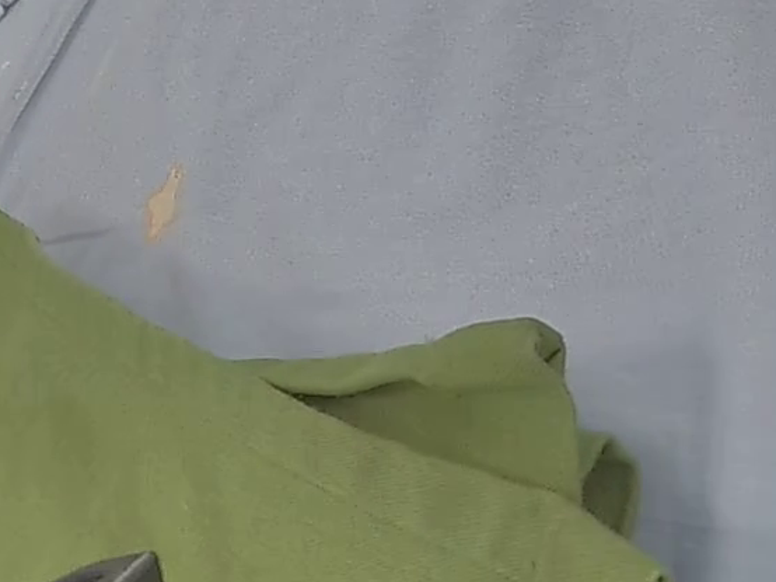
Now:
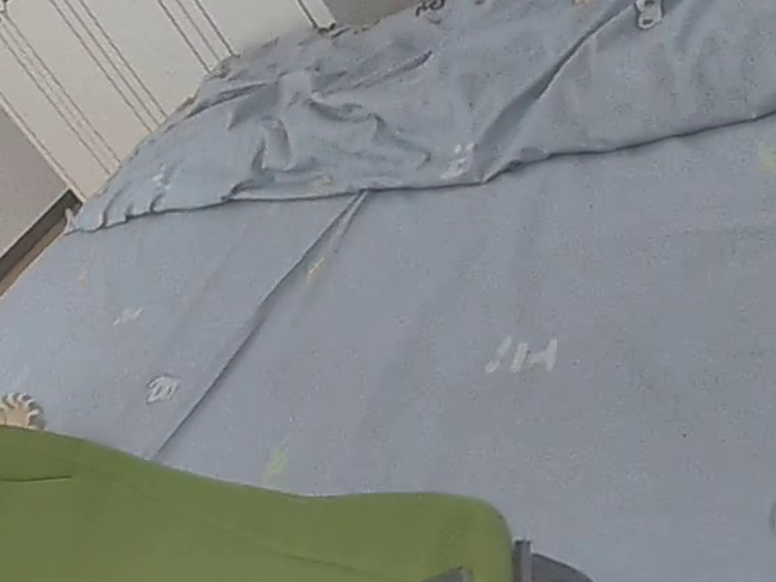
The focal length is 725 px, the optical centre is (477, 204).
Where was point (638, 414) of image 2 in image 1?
out of view
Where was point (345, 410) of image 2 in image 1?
out of view
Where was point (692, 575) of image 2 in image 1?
out of view
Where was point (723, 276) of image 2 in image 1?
out of view
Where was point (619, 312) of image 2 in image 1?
out of view
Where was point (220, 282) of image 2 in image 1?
out of view
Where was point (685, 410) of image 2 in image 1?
out of view
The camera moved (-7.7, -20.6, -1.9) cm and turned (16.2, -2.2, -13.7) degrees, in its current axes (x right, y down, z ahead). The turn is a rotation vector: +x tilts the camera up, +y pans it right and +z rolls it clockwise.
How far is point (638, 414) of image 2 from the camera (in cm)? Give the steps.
In image 1: out of view, so can't triangulate
Estimated depth ≈ 39.1 cm
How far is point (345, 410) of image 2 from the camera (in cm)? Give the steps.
In image 1: out of view, so can't triangulate
Estimated depth ≈ 51.3 cm
